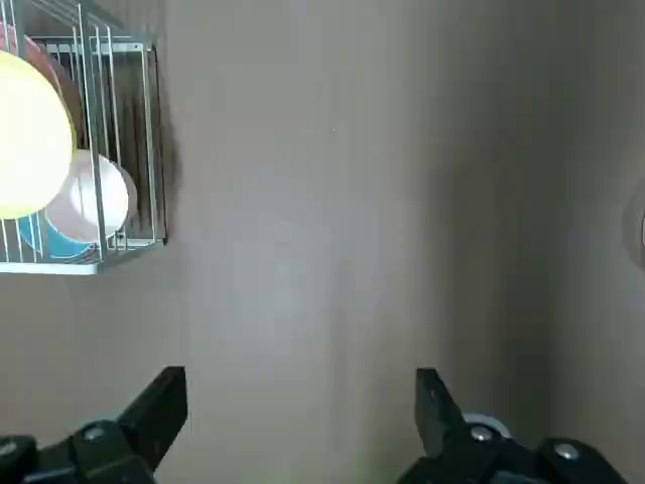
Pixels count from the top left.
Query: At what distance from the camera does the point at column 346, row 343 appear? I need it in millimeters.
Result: 640 mm.
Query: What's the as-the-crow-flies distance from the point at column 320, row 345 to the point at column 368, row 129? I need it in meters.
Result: 0.349 m.
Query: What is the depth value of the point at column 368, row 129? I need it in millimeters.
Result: 579 mm.
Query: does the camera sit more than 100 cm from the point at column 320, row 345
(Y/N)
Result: N.
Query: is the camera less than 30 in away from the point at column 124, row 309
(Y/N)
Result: Y.
